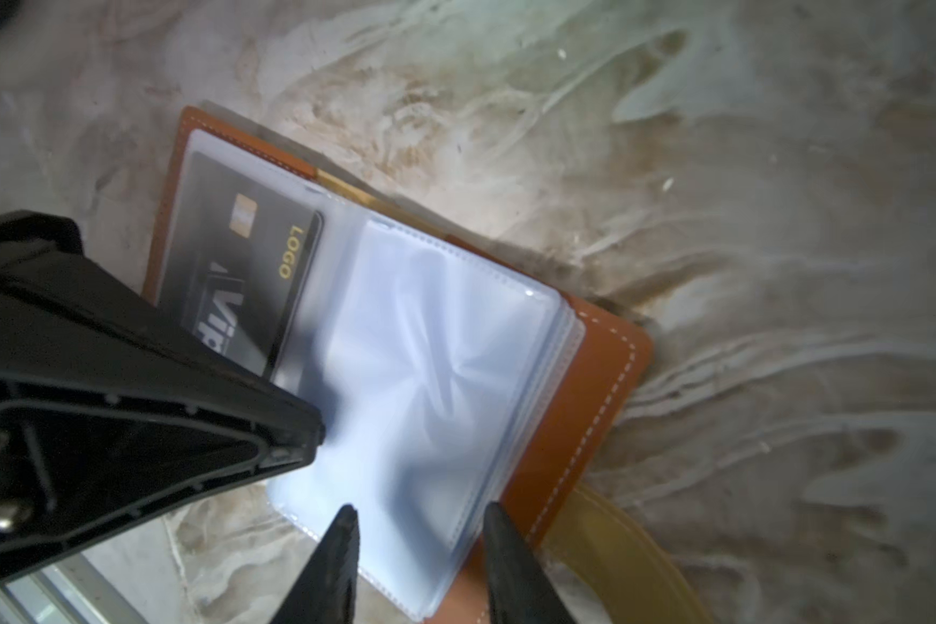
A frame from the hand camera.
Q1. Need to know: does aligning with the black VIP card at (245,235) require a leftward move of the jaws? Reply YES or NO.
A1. YES

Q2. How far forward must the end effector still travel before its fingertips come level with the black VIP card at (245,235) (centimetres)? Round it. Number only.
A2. 5

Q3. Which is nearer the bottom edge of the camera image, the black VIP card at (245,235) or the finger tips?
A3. the finger tips

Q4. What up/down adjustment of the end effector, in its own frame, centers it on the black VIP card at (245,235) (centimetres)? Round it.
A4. up: 6

